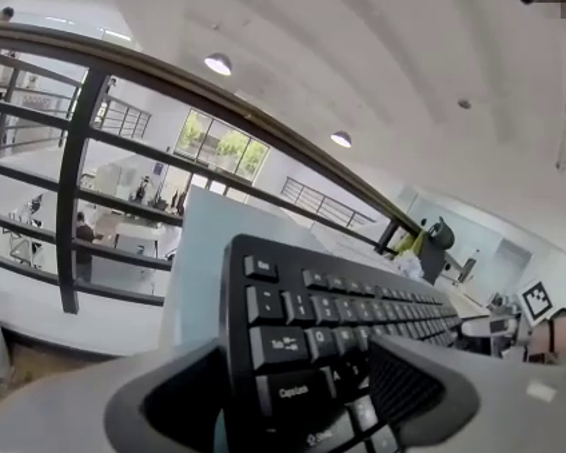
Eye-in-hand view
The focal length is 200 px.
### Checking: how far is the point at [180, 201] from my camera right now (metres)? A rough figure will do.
6.17

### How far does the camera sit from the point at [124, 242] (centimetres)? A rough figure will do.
432

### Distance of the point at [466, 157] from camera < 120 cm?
Nope

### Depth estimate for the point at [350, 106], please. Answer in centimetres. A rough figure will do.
432

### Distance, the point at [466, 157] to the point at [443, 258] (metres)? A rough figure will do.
3.30

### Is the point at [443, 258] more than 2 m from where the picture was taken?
Nope

